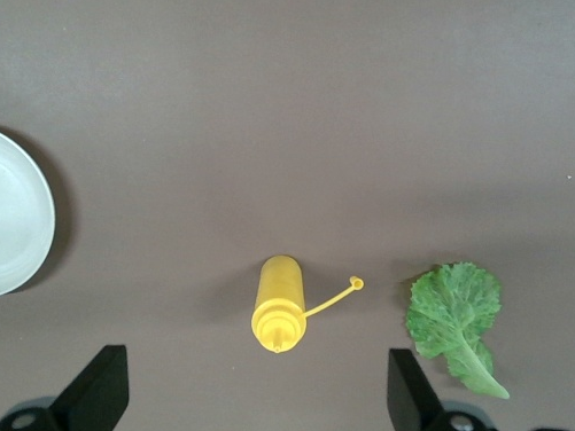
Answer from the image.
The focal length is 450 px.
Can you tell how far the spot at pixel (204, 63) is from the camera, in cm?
Around 47.3 cm.

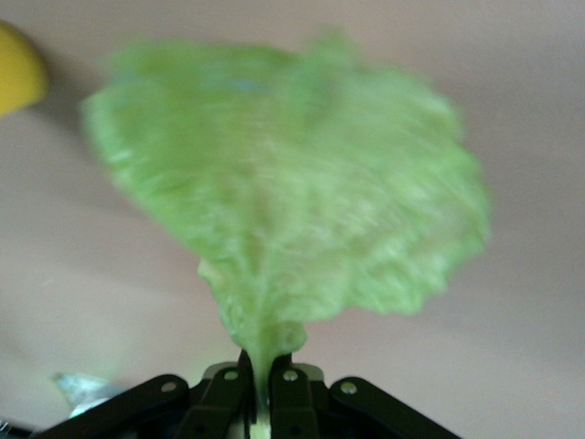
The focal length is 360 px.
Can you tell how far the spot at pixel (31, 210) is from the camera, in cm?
Around 28.0 cm.

